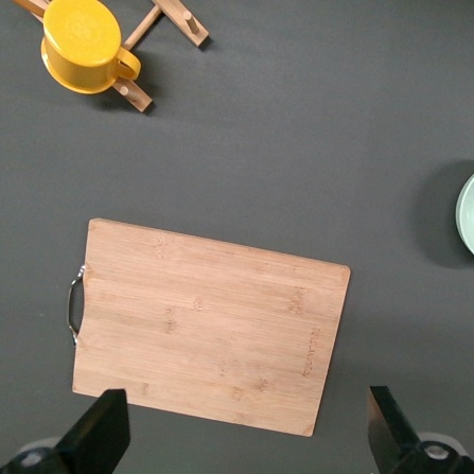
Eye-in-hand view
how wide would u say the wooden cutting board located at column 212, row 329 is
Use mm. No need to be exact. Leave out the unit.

323

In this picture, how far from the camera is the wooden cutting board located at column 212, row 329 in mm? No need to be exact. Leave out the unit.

530

